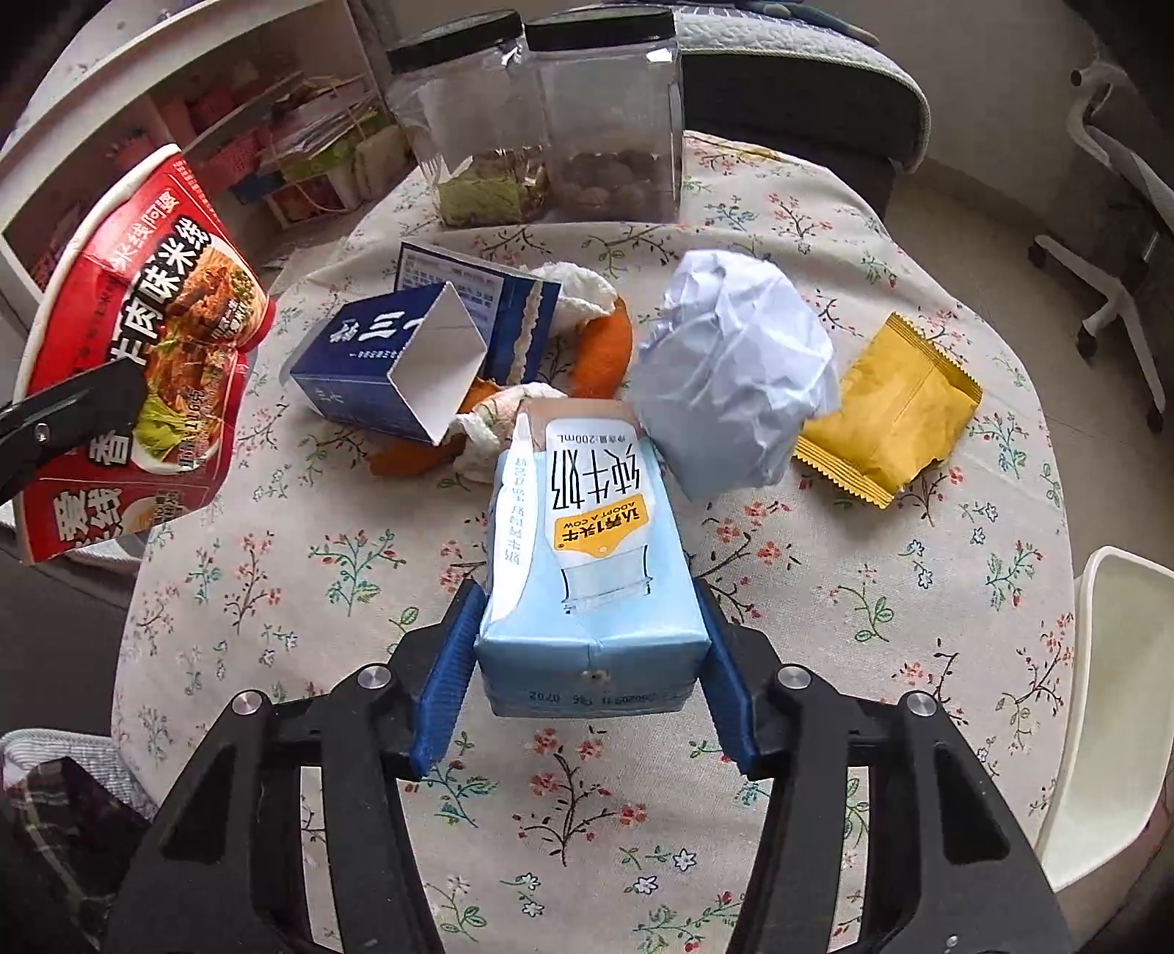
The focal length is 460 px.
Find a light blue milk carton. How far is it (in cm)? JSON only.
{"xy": [593, 624], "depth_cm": 9.2}
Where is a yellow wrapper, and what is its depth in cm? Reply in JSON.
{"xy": [907, 402], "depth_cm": 17.4}
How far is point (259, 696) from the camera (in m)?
0.06
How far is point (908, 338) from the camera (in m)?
0.21
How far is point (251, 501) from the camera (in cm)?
21.9
